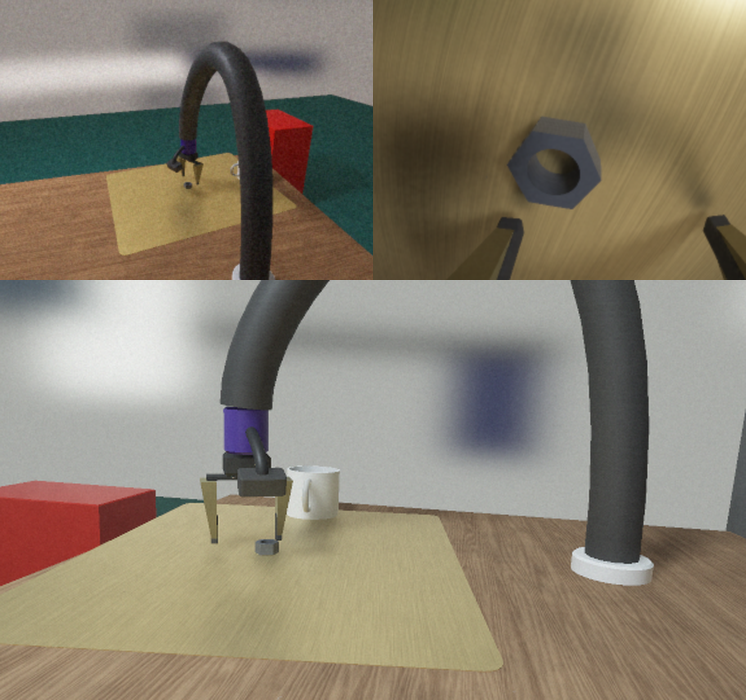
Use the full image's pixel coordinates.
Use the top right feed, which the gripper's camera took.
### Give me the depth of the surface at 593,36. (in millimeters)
75 millimeters

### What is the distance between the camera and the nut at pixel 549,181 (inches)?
3.5 inches

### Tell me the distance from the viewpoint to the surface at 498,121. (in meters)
0.091 meters

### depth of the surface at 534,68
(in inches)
3.2 inches

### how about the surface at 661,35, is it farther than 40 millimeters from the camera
Yes

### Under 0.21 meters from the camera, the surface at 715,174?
Yes

